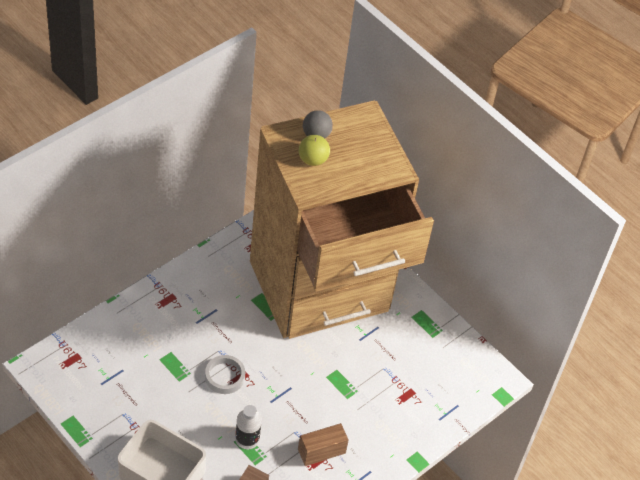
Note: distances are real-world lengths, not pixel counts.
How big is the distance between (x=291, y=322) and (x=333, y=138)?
1.567 ft

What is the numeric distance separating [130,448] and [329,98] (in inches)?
84.37

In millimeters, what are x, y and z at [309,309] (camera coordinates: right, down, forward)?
(-25, 164, 3369)

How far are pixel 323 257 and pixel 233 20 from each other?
2.374 m

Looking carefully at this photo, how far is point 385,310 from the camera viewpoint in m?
3.506

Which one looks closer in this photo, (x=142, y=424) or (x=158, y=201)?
(x=142, y=424)

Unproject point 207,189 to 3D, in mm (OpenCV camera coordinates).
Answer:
(-315, -142, 4001)

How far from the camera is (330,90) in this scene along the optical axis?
5.058 meters

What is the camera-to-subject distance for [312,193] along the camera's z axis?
10.115 ft

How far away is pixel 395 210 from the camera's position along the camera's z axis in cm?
326.2

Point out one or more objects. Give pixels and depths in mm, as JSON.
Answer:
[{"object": "ball", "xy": [317, 124], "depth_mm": 3125}]

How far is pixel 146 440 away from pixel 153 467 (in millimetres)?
71

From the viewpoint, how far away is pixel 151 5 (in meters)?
5.237

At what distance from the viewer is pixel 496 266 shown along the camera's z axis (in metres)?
3.460

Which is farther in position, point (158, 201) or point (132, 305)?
point (158, 201)

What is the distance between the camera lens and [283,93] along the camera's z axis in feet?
16.500

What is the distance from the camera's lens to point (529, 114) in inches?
199.67
